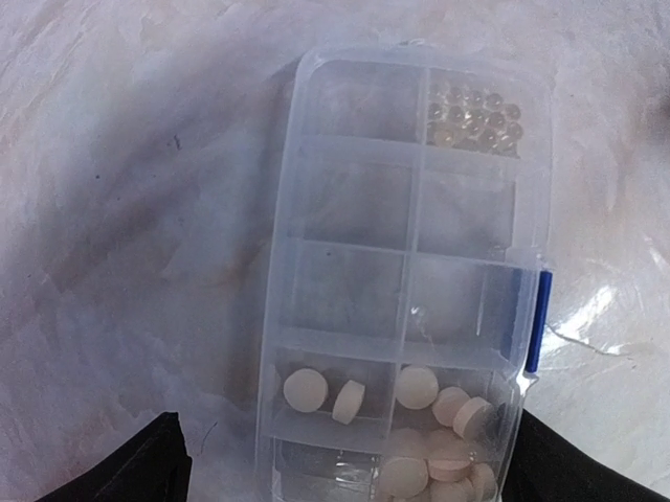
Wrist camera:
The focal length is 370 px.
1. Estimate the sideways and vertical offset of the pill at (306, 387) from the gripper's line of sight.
0.010m left and 0.004m up.
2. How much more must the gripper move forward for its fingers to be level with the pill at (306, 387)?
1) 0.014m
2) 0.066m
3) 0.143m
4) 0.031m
1
